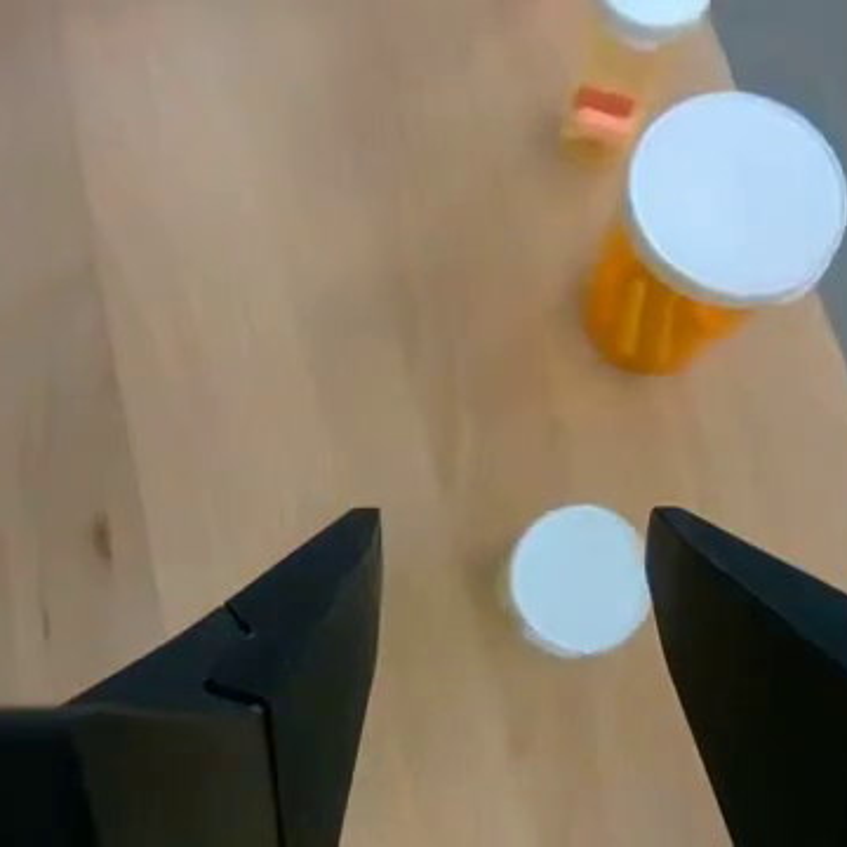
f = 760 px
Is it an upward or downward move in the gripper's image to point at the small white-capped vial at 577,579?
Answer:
down
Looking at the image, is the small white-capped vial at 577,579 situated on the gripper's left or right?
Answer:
right
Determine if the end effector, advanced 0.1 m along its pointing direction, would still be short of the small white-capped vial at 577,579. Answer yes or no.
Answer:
no
